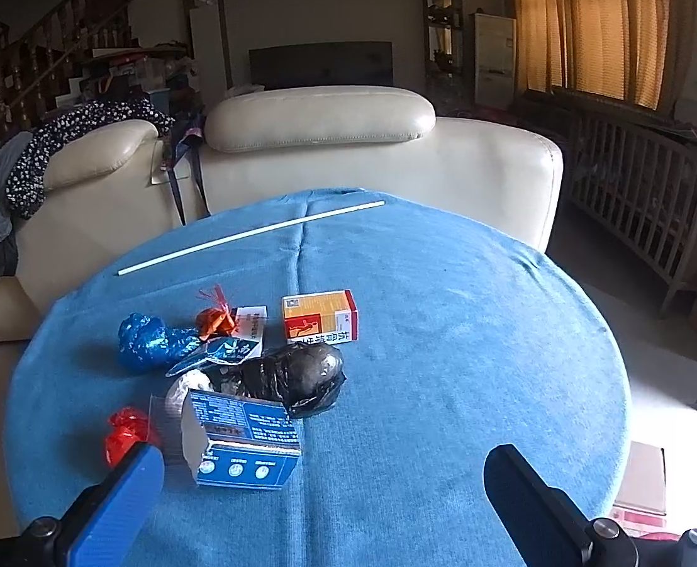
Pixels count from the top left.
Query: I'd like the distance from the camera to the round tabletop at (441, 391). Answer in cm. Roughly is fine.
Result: About 39 centimeters
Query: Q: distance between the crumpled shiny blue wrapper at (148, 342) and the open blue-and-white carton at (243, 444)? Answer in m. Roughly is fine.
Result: About 0.19 meters
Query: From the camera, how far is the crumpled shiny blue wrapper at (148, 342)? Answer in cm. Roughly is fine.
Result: About 39 centimeters
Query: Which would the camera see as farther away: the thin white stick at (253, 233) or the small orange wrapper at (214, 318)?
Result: The thin white stick
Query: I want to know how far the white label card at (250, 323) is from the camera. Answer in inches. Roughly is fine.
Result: About 18 inches
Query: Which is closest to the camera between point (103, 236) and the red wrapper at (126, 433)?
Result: The red wrapper at (126, 433)
